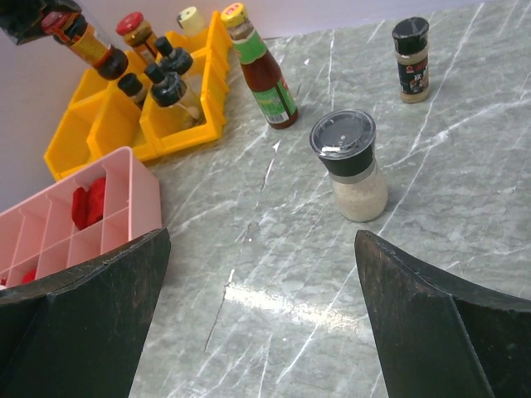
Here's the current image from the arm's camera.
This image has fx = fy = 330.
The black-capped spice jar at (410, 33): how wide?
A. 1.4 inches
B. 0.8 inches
A.
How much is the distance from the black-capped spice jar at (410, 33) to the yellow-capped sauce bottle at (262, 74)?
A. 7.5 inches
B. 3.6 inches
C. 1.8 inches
A.
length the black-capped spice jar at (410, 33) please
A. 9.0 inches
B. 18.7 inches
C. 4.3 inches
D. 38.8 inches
C.
